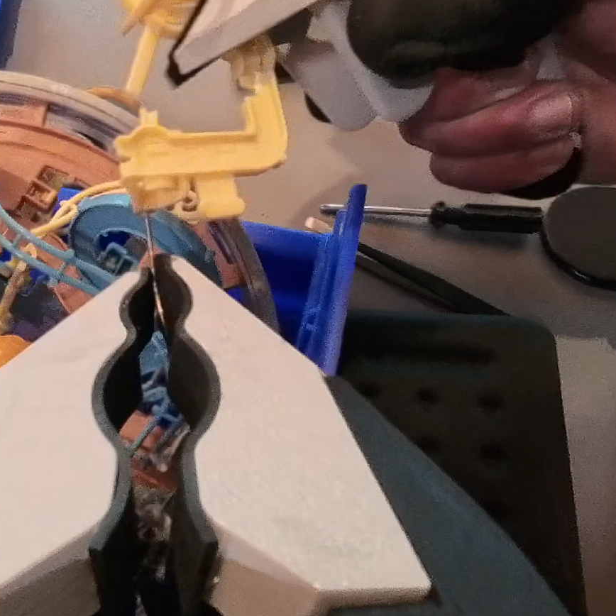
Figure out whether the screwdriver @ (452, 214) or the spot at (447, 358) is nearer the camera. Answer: the spot at (447, 358)
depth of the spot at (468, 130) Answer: 21.3 cm
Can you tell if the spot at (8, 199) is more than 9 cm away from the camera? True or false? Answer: true
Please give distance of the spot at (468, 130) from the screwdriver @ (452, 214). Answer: 11.3 cm
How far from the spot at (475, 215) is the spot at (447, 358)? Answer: 8.7 cm
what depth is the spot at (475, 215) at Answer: 32.1 cm
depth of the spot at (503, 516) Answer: 24.1 cm
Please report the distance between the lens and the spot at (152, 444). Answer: 16.1 cm
